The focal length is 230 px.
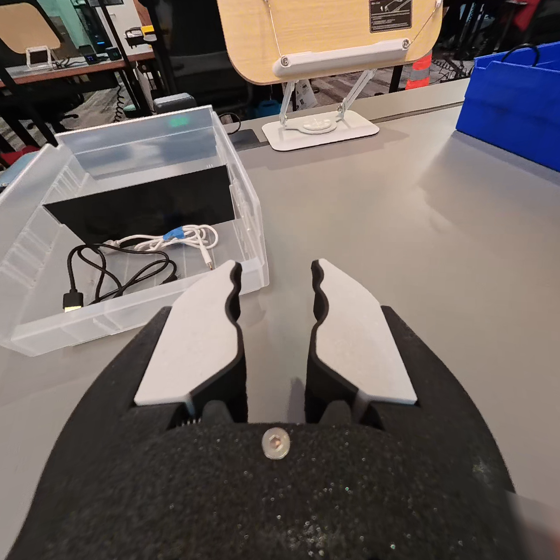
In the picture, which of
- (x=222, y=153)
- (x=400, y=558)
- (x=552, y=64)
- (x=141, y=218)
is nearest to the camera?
(x=400, y=558)

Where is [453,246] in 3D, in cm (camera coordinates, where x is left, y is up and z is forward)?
(-19.3, 3.8, 26.2)

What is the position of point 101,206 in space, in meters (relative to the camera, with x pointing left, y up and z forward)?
(0.201, 0.082, 0.264)

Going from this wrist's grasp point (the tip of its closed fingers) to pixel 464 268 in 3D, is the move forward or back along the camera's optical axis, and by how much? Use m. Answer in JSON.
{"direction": "forward", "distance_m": 0.098}

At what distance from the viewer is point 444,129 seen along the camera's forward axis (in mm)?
461

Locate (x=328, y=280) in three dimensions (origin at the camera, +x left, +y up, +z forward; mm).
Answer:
(-22, 0, 106)

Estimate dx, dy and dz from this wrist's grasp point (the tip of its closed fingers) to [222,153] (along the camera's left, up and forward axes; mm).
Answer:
(75, 157, 167)

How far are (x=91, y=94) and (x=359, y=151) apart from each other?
223.95 inches

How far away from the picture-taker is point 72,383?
200 millimetres

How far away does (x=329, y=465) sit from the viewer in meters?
0.046

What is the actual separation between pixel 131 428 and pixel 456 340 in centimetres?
22.8

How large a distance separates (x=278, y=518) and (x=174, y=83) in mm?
1889

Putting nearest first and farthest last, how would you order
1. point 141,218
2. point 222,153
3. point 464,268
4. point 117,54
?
1. point 464,268
2. point 141,218
3. point 222,153
4. point 117,54

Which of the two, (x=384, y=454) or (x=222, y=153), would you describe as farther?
(x=222, y=153)

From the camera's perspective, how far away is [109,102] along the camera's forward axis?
359.5 centimetres

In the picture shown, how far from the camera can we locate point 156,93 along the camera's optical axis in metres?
2.550

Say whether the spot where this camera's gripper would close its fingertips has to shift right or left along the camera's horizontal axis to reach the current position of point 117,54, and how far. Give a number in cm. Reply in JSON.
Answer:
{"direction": "left", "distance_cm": 111.2}

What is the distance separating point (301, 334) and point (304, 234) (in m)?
0.138

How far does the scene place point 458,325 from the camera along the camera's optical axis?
7.97 inches

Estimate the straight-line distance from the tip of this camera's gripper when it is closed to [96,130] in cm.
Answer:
35.8

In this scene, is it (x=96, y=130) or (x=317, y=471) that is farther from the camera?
(x=96, y=130)

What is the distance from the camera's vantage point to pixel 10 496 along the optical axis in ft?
0.509

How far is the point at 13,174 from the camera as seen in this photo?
45.1 cm

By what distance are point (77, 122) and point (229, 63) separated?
295.0cm

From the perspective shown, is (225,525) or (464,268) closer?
(225,525)

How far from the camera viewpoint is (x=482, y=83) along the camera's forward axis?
1.255ft

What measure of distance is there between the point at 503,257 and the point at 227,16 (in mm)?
469
